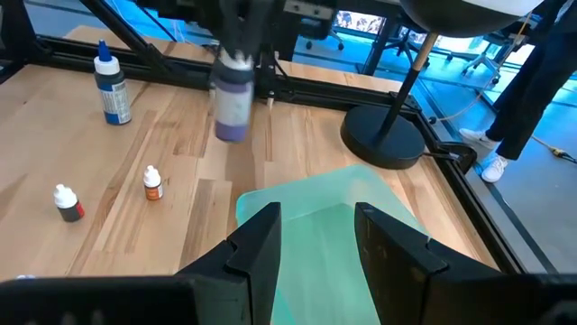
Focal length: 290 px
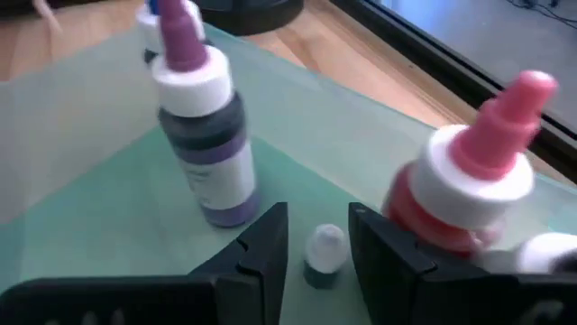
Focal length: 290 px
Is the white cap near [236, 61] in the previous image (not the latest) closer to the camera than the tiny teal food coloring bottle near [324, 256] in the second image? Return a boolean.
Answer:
false
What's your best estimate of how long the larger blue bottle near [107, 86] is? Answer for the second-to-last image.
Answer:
11.5 centimeters
